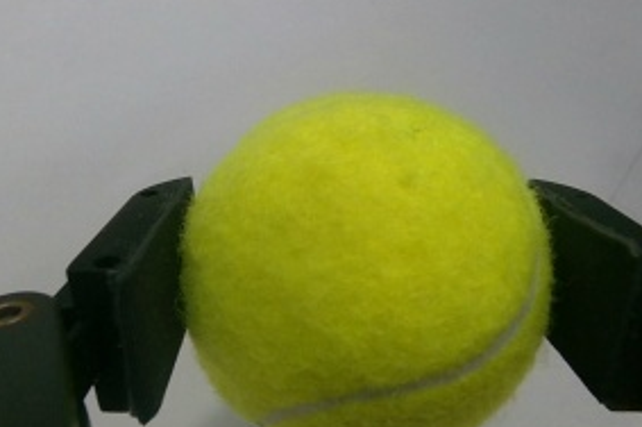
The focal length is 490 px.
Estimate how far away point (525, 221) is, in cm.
8.7
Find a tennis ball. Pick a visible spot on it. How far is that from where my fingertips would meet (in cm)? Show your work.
Where the fingertips would meet: at (348, 235), depth ~ 10.8 cm
Tennis ball: at (364, 275), depth ~ 7.7 cm
Forward = object depth - fingertip depth = 7.7 - 10.8 = -3.1 cm
Right of the fingertips ~ 0.1 cm
Down from the fingertips ~ 0.8 cm
Total distance = sqrt(forward**2 + right**2 + down**2) = sqrt((-3.1)**2 + 0.1**2 + 0.8**2) = 3.2 cm
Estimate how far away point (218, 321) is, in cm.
8.7
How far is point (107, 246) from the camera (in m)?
0.083
